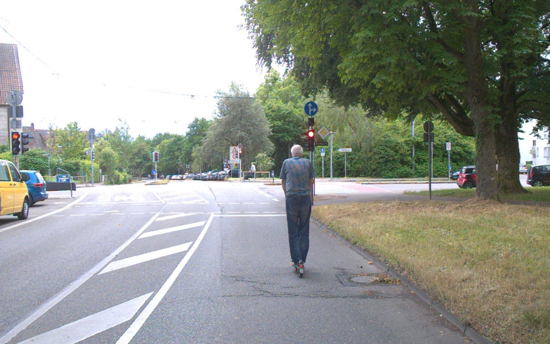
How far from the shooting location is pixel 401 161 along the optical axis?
180 ft

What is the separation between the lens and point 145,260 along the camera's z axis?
932cm

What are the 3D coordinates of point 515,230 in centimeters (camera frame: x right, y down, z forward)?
(443, 103, 975)

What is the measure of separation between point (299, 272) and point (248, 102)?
56.3m

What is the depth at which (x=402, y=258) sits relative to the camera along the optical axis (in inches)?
313

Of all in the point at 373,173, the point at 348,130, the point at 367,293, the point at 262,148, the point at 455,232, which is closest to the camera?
the point at 367,293

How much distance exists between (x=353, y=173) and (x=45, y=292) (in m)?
49.2

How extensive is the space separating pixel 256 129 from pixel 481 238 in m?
54.3

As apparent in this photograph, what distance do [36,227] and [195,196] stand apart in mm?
13882

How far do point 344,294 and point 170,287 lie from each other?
234 cm

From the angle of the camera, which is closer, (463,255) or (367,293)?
(367,293)

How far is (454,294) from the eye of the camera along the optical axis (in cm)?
593

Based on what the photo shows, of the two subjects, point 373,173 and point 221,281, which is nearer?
point 221,281

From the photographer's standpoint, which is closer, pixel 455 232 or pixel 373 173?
pixel 455 232

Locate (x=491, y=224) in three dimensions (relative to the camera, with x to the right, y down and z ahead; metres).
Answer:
(4.33, 1.00, 10.60)

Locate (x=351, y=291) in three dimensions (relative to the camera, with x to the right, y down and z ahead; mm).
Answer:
(1005, 1480, 6941)

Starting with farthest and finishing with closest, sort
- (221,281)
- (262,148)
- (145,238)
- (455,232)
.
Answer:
(262,148) > (145,238) > (455,232) > (221,281)

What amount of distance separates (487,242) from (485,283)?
8.12ft

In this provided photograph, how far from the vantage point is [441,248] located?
835 cm

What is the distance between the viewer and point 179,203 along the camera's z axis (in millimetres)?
24718

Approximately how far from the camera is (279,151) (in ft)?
245

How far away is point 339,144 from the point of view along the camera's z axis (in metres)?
58.9

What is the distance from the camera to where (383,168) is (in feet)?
176
